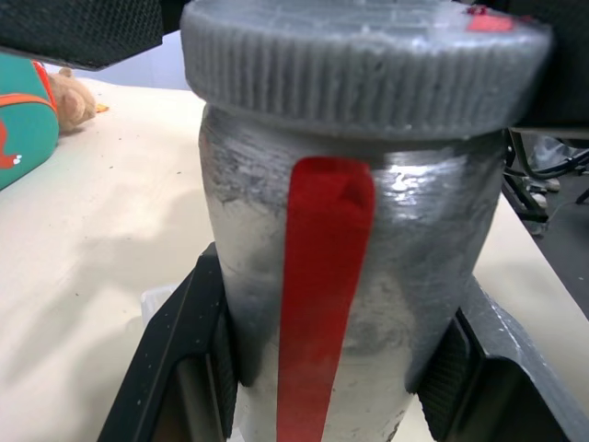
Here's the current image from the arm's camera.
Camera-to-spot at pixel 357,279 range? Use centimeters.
Roughly 5.3 centimetres from the viewpoint.

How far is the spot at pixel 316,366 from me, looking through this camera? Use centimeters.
The spot at pixel 316,366 sits about 6.1 centimetres away.

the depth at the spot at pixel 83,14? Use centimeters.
It's 5.8 centimetres away.

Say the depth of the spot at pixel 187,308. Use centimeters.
The spot at pixel 187,308 sits about 6.4 centimetres away.

